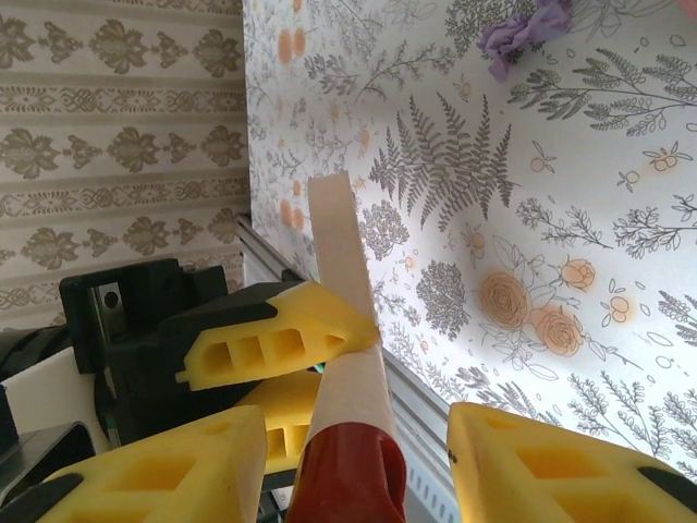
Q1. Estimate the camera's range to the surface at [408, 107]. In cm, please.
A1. 32.8 centimeters

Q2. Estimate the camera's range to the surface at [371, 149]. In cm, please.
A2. 38.1 centimeters

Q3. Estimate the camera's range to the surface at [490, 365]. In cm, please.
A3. 30.3 centimeters

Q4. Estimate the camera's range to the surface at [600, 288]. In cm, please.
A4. 22.4 centimeters

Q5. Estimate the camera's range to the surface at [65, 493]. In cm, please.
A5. 6.2 centimeters

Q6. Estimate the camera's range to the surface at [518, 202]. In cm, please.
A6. 25.8 centimeters

